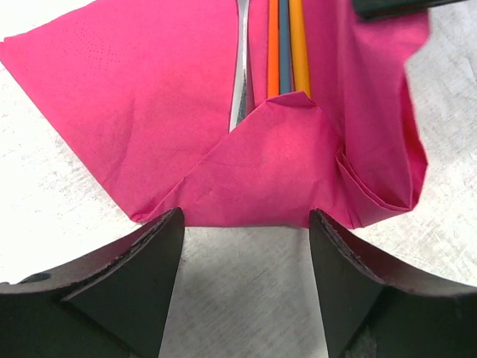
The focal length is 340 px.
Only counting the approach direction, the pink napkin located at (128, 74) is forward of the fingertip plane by 6 centimeters.
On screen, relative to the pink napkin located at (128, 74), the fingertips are lower.
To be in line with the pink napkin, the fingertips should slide 6 centimeters to the left.
